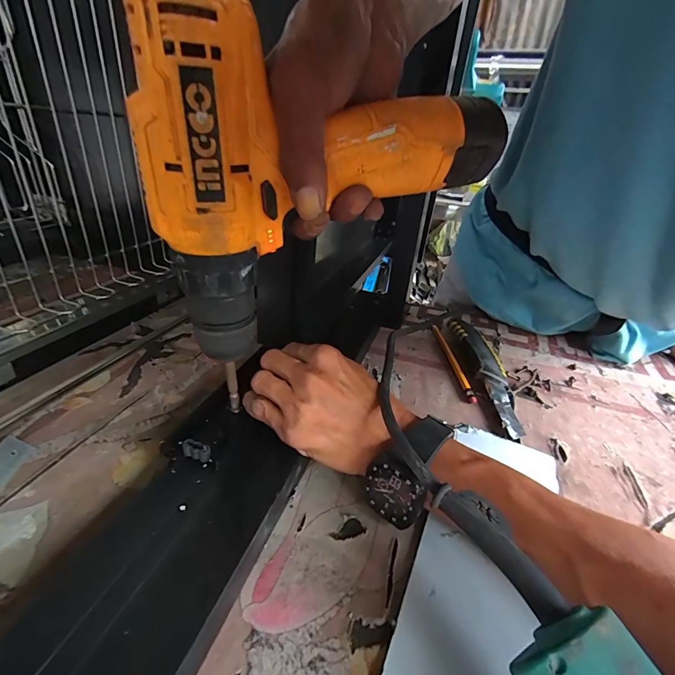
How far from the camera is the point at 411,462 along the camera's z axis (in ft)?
0.639

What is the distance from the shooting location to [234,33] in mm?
151

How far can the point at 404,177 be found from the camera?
21.1 cm

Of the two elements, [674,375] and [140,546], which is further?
[674,375]

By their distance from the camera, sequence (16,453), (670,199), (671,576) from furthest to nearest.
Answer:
(16,453), (670,199), (671,576)

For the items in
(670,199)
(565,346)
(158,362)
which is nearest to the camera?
(670,199)

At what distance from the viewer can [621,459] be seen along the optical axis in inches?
11.90

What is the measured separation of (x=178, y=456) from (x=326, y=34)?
0.246 meters

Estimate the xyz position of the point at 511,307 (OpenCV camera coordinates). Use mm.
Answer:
(222, -39, 464)

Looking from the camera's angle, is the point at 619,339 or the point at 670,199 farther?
the point at 619,339

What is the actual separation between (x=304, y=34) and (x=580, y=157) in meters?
0.165

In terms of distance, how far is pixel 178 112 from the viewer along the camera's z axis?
15.4 cm

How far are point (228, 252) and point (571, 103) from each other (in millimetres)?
199

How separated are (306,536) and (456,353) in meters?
0.277

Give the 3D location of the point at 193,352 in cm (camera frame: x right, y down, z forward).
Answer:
(-15.5, 1.6, 38.9)

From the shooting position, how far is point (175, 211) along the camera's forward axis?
176 mm

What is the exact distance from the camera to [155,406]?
0.313m

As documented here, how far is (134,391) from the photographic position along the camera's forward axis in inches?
12.86

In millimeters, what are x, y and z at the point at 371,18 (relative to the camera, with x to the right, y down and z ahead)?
(17, -157, 179)

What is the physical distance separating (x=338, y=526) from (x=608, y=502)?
201 millimetres

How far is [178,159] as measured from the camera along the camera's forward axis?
0.166 m

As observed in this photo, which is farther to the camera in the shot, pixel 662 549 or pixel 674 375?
pixel 674 375

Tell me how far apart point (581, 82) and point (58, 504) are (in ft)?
1.254
